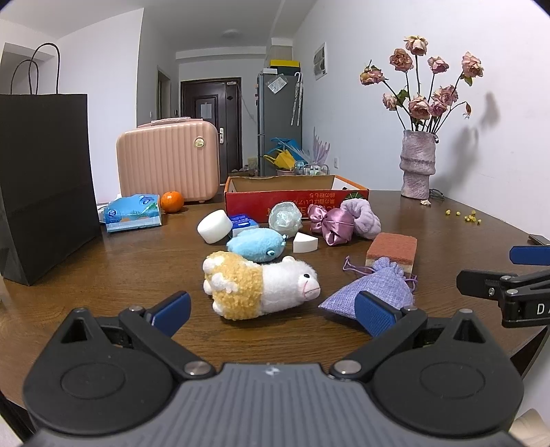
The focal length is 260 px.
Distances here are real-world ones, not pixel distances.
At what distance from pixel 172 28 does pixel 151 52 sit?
0.632 metres

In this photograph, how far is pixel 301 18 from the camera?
245.3cm

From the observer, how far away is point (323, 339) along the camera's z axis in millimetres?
234

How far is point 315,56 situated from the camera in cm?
224.3

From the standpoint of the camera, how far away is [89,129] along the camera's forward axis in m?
2.290

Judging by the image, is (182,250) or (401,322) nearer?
(401,322)

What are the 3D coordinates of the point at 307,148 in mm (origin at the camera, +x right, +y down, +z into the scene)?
(403, -975, 2952)

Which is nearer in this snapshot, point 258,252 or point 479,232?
point 258,252

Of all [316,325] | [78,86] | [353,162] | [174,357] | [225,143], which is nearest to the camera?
[174,357]

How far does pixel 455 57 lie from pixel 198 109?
4.638 metres

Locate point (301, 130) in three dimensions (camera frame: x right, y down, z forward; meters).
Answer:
(0.359, -1.290, 3.167)

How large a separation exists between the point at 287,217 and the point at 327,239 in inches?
3.20

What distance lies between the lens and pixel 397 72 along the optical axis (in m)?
1.068

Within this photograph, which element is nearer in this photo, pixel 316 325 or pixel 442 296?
pixel 316 325

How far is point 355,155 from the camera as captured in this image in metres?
1.738

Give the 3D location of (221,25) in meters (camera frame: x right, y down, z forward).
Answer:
(-0.755, -2.980, 2.818)

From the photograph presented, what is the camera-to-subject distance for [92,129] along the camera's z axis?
90.57 inches

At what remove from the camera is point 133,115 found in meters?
2.363

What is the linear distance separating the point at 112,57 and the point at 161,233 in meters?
3.007

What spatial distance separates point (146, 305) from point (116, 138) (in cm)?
292.4

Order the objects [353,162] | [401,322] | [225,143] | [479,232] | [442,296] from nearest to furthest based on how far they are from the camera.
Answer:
1. [401,322]
2. [442,296]
3. [479,232]
4. [353,162]
5. [225,143]

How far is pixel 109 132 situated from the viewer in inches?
93.13

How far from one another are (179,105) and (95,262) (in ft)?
15.914
